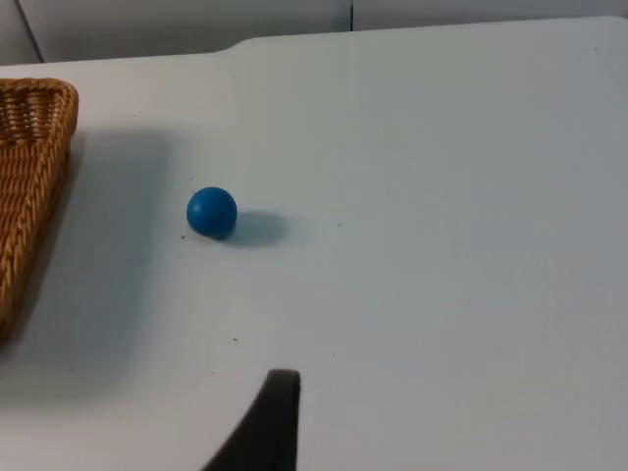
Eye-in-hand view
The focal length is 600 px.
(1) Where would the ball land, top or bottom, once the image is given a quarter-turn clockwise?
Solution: top
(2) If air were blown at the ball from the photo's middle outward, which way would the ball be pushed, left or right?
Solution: left
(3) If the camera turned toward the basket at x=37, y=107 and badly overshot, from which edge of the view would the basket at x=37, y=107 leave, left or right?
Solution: right
